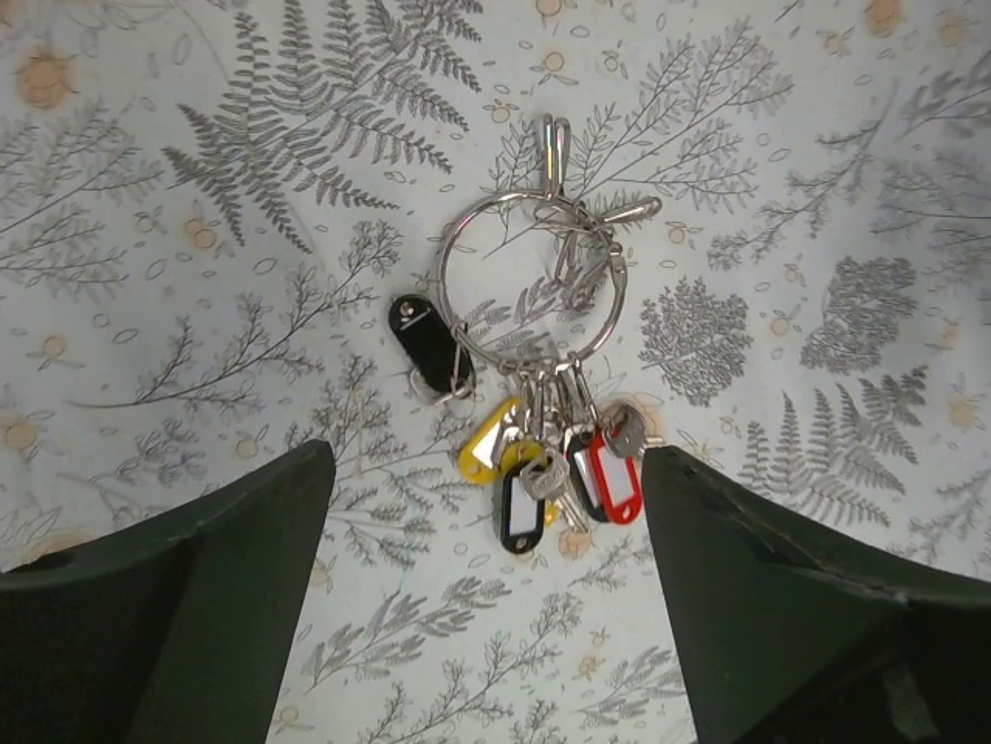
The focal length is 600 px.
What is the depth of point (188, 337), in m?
0.26
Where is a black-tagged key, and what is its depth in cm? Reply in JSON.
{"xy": [425, 337], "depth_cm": 27.1}
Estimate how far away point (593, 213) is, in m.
0.28
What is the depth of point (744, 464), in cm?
31.0
